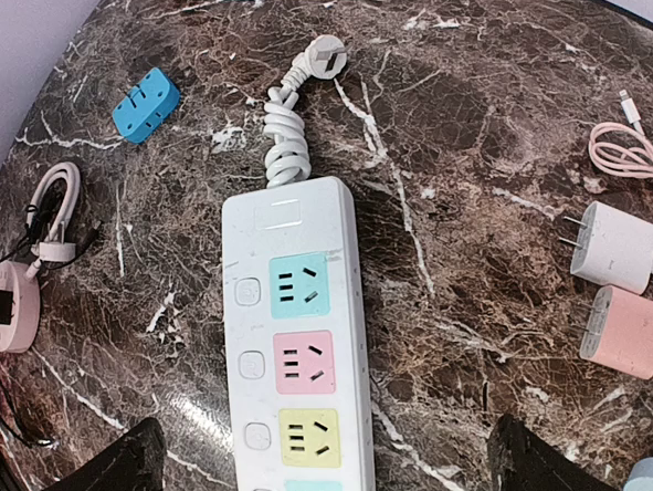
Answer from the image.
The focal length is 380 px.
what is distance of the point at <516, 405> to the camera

Maybe 0.184 m.

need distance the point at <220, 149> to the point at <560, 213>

That's roughly 0.242 m.

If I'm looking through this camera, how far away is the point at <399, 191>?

0.230 m or so.

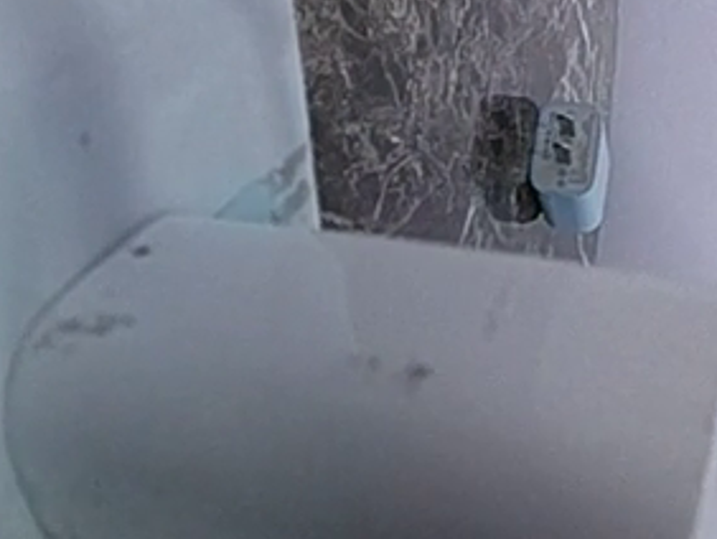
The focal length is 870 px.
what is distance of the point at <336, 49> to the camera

Maybe 0.164 m.

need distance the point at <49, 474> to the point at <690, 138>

That's roughly 0.696 m.

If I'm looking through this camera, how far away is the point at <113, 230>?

0.060 m or so.

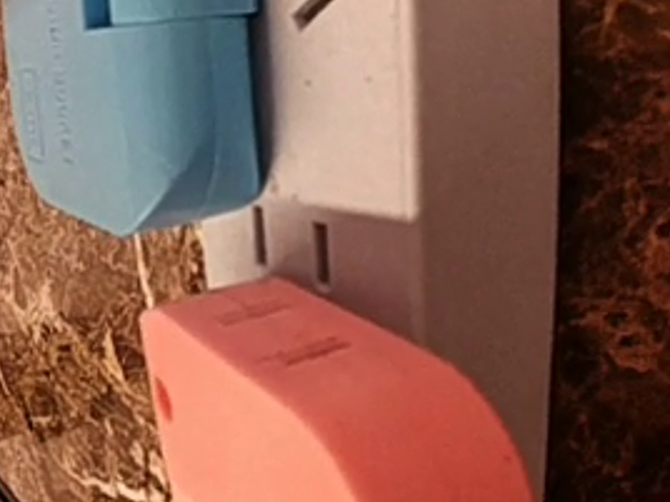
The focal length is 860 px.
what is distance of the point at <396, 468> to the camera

Maybe 0.069 m.

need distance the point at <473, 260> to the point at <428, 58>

That's roughly 0.023 m.

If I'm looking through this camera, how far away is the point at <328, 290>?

0.099 m or so.

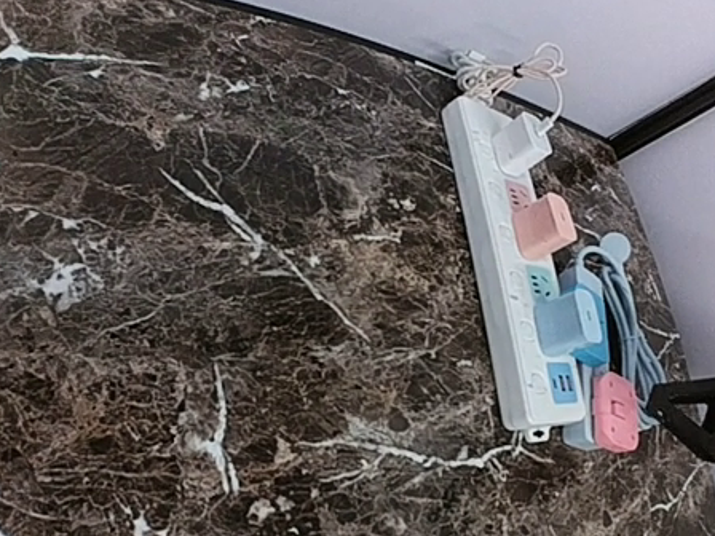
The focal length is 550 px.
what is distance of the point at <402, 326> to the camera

Maybe 0.378 m.

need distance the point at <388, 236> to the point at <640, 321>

That's roughly 0.372 m.

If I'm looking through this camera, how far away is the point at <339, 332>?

0.346 m or so.

